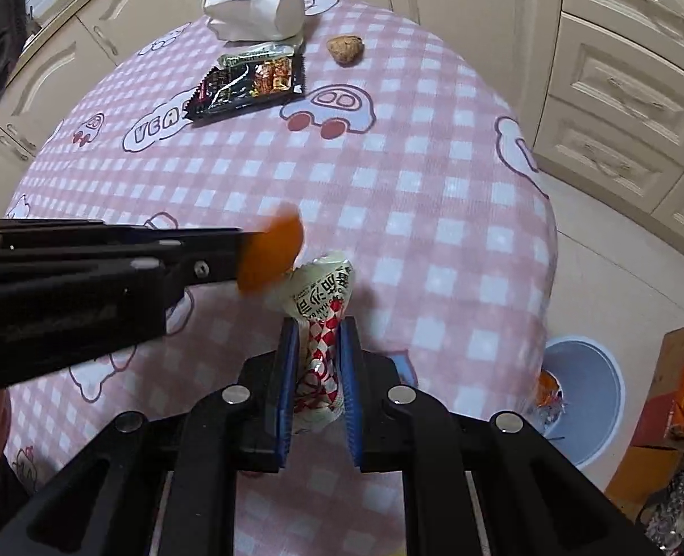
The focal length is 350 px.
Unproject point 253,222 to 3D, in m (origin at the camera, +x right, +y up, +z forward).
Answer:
(-0.048, 0.030, 0.186)

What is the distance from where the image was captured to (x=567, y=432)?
1.953ft

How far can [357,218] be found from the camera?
171mm

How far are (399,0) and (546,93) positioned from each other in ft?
1.343

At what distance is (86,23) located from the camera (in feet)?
2.169

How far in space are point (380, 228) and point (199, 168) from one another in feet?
0.433

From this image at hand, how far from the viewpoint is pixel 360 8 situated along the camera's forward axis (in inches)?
9.57

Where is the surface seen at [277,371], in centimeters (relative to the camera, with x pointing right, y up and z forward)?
(-1.7, -2.6, 9.2)

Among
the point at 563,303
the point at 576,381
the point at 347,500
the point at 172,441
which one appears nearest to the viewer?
the point at 172,441

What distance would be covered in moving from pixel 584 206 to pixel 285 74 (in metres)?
0.961

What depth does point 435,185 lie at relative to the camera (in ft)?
0.546

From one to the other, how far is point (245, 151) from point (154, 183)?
0.077 metres

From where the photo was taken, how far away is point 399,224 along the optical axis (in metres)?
0.164

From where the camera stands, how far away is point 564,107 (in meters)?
0.627

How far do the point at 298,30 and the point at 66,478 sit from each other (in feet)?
1.047

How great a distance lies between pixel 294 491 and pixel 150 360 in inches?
4.16

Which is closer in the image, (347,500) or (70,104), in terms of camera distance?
(347,500)

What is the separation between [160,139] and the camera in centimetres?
24.0

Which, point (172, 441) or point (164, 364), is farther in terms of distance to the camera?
point (164, 364)

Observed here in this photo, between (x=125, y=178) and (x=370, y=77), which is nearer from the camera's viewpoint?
(x=370, y=77)

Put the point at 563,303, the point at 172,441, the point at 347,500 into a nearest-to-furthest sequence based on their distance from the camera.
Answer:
the point at 172,441 < the point at 347,500 < the point at 563,303

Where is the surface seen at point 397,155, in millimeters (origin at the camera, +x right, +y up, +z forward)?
(30, 65, 178)

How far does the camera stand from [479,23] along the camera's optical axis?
574 mm
